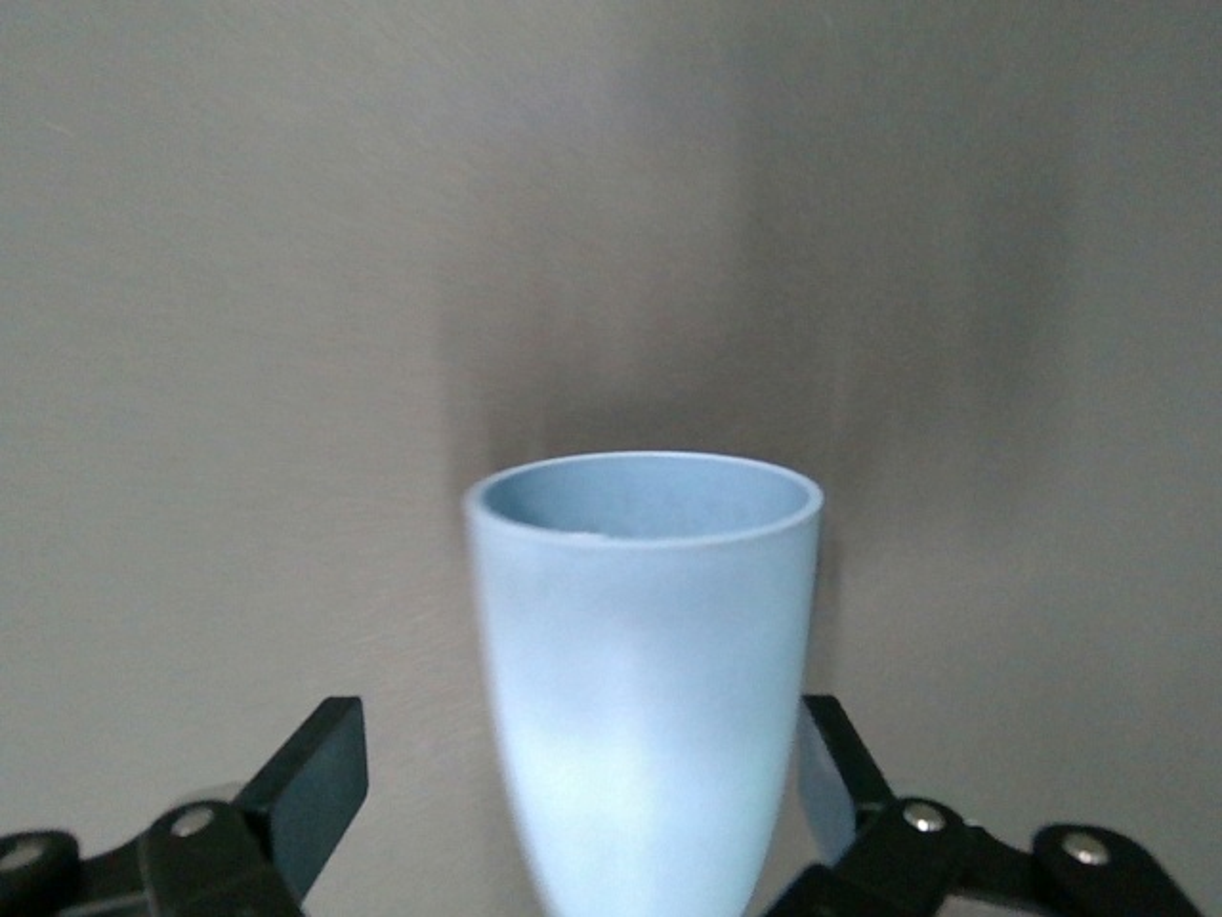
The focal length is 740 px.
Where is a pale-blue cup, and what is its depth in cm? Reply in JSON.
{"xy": [646, 577], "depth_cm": 13.3}
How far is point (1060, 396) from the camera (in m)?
0.202
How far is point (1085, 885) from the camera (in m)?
0.089
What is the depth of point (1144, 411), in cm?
20.2
